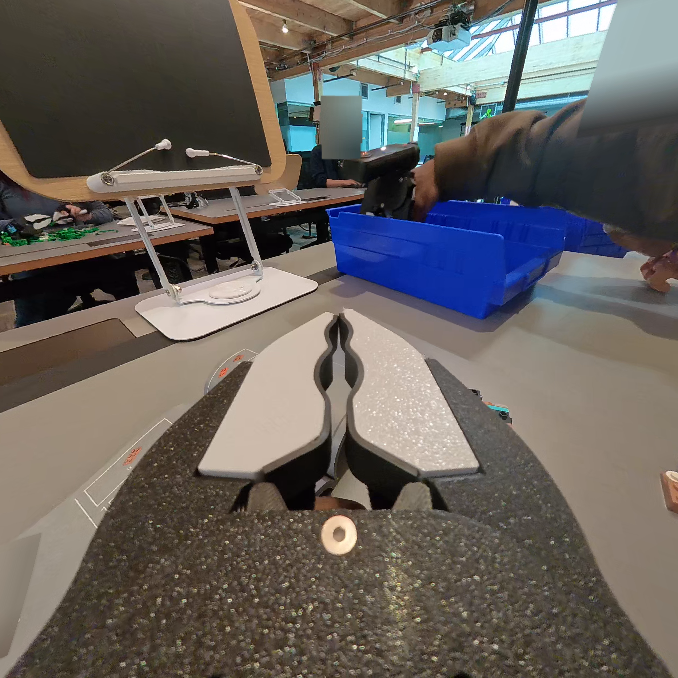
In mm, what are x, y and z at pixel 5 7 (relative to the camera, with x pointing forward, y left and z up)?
(261, 301, 299)

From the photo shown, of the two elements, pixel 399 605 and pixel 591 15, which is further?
pixel 591 15

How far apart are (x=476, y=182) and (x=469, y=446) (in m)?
0.431

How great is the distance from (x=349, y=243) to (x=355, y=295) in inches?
3.67

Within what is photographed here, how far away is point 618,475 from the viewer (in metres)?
0.184

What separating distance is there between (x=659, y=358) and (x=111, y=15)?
2.182 ft

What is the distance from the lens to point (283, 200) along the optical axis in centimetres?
196.4

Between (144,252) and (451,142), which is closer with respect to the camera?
(451,142)

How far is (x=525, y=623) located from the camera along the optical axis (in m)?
0.041

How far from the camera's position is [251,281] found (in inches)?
18.51

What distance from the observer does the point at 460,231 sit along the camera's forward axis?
1.047ft

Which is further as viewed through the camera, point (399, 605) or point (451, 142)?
point (451, 142)

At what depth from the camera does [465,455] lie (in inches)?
2.63

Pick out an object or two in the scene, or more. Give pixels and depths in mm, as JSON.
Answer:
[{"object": "brown sleeve", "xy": [522, 163], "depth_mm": 354}, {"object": "blue bin", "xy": [446, 258], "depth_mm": 350}, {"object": "brown lego model", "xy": [661, 269], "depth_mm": 392}, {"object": "brown plate", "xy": [677, 496], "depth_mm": 164}]

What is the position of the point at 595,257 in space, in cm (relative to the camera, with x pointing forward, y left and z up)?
(54.3, -48.0, 15.5)

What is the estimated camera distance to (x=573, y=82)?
4707 mm

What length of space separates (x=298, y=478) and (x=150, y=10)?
53.1 centimetres

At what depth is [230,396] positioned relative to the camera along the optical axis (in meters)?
0.083
